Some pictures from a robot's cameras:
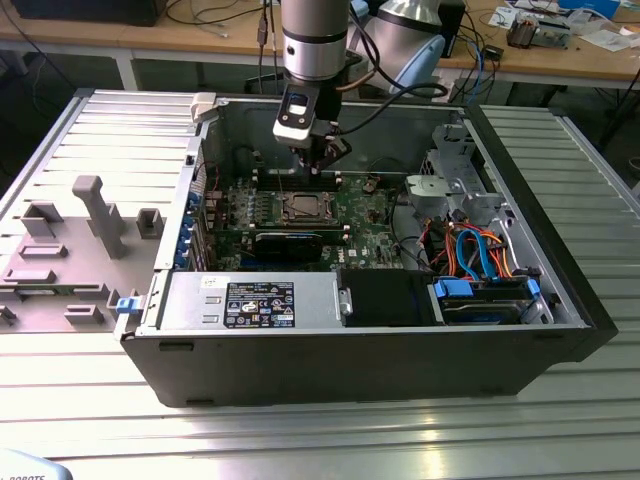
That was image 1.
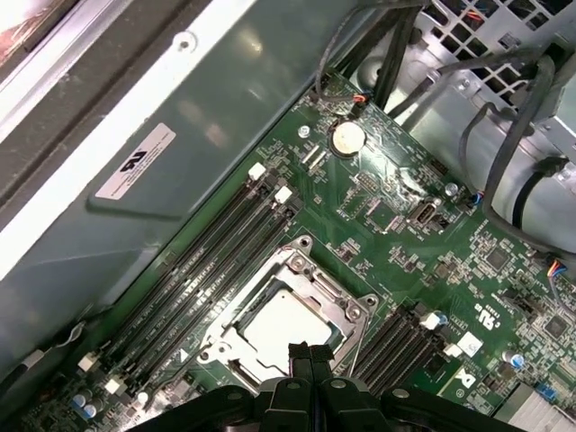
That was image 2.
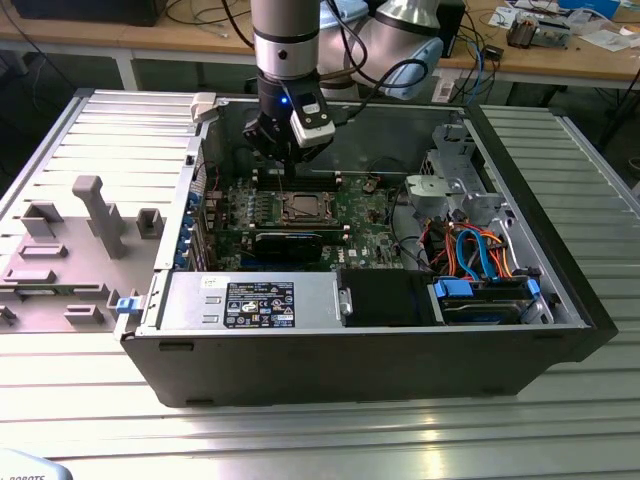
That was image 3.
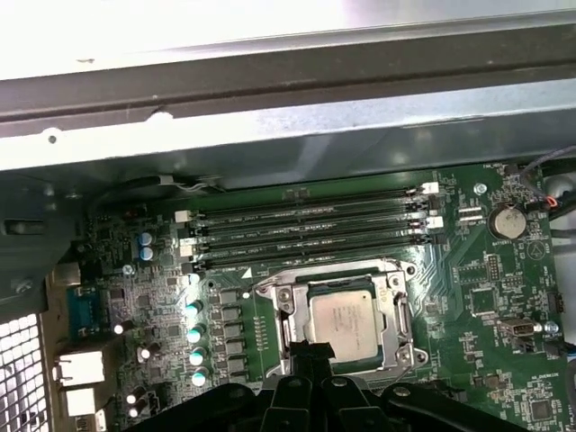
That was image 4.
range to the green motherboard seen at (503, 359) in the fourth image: 22.7 centimeters
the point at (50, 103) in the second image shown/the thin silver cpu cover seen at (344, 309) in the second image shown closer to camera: the point at (50, 103) in the second image shown
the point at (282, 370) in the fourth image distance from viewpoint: 21.8 centimeters
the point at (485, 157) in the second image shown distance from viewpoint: 24.1 centimeters
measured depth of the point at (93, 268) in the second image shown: 16.0 centimeters
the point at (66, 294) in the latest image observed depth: 20.6 centimeters
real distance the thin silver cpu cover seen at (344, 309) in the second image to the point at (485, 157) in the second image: 14.2 centimeters
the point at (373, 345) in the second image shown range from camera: 21.8 centimeters
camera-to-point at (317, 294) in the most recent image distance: 21.8 centimeters
